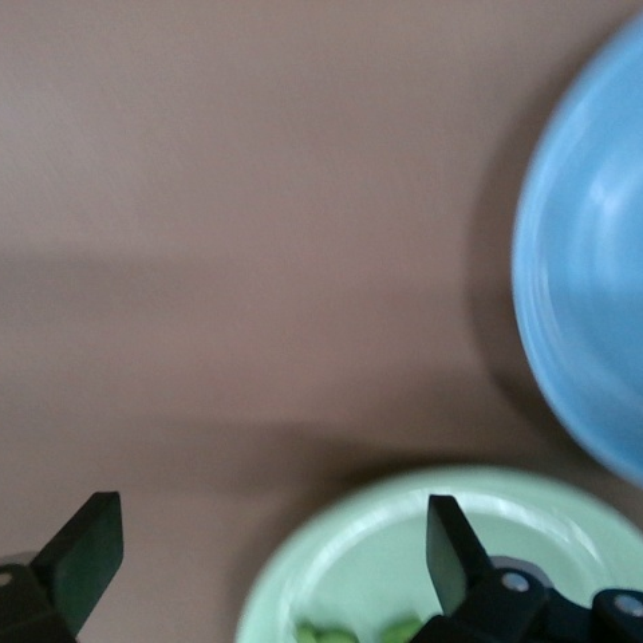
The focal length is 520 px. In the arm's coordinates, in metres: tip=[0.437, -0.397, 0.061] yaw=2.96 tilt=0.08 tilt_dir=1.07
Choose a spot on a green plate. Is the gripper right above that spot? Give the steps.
Green plate: pixel (351, 569)
Going straight down, the gripper lands at: (288, 440)
Error right in the image ≈ 0.029 m
Error up in the image ≈ -0.062 m
Image right, in the arm's axes = (cos(yaw), sin(yaw)) = (cos(2.96), sin(2.96)) = (-0.984, 0.181)
Image up, in the arm's axes = (-sin(yaw), cos(yaw)) = (-0.181, -0.984)
Move = error right · image right + error up · image up = 0.029 · (-0.984, 0.181) + (-0.062) · (-0.181, -0.984) = (-0.017, 0.066) m
Target = tip + move = (0.437, -0.397) + (-0.017, 0.066) = (0.420, -0.331) m
Distance to move = √((-0.017)² + 0.066²) = 0.068 m
Lined up (within 0.02 m)? 0.068 ≥ 0.02, so no
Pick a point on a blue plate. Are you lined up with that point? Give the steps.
Blue plate: pixel (622, 267)
Going straight down, the gripper lands at: (288, 440)
Error right in the image ≈ 0.138 m
Error up in the image ≈ 0.076 m
Image right, in the arm's axes = (cos(yaw), sin(yaw)) = (cos(2.96), sin(2.96)) = (-0.984, 0.181)
Image up, in the arm's axes = (-sin(yaw), cos(yaw)) = (-0.181, -0.984)
Move = error right · image right + error up · image up = 0.138 · (-0.984, 0.181) + 0.076 · (-0.181, -0.984) = (-0.150, -0.050) m
Target = tip + move = (0.437, -0.397) + (-0.150, -0.050) = (0.287, -0.447) m
Distance to move = √((-0.150)² + (-0.050)²) = 0.158 m
Lined up (within 0.02 m)? 0.158 ≥ 0.02, so no
